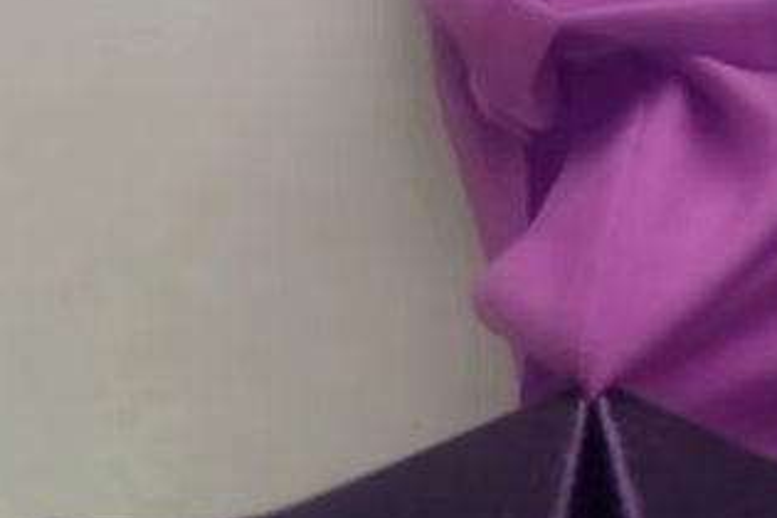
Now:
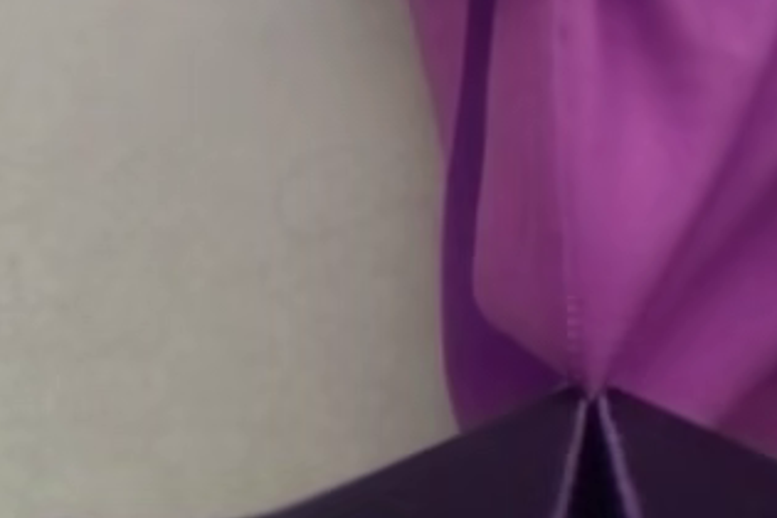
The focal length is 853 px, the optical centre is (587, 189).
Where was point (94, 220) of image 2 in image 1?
[186, 413]
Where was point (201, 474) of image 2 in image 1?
out of view
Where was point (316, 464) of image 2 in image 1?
out of view
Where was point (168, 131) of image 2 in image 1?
[247, 324]
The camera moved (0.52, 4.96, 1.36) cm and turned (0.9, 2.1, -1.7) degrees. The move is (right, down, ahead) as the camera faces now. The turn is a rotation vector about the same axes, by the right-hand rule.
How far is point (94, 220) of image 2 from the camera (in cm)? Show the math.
In image 1: (186, 413)
Lens distortion: too large to triangulate
Depth by eye ≈ 17.6 cm
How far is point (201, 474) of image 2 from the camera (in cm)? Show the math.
In image 1: out of view, so can't triangulate
Depth by eye ≈ 16.3 cm
